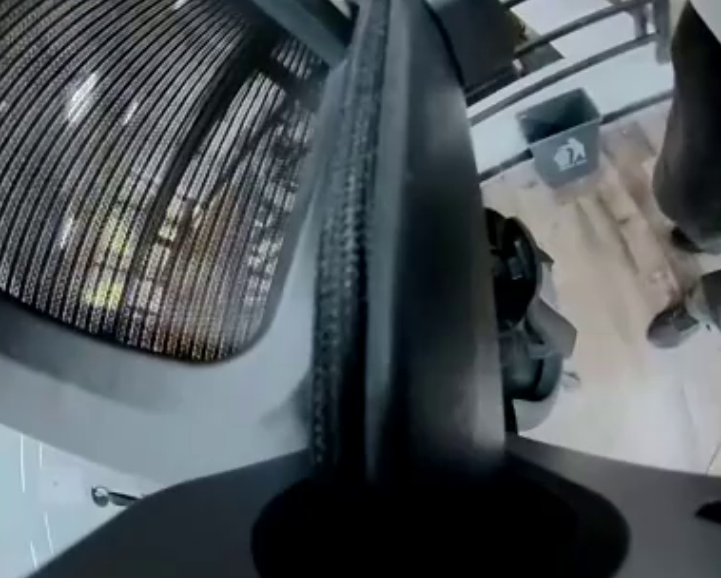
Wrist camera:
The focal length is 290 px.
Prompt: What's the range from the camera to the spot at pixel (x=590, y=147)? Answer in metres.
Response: 0.719 m

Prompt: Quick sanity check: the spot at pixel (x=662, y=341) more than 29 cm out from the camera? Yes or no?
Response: yes

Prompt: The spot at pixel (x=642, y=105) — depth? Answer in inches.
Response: 27.4 in

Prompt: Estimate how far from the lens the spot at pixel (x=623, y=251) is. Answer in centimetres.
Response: 71.2 cm

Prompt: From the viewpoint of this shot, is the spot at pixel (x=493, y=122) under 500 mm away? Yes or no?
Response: no

